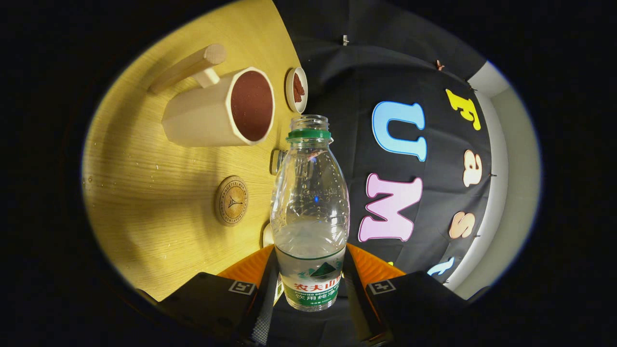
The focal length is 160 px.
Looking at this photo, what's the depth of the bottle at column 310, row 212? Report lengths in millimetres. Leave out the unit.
98
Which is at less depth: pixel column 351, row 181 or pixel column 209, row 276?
pixel column 209, row 276
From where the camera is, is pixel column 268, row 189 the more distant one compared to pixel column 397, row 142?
No.
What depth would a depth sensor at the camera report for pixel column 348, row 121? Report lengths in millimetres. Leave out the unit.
656
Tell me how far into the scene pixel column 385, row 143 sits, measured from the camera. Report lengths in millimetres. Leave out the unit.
637
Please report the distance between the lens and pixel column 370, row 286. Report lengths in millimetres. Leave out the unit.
64
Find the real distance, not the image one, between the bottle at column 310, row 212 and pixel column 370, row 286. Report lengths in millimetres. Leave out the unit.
65
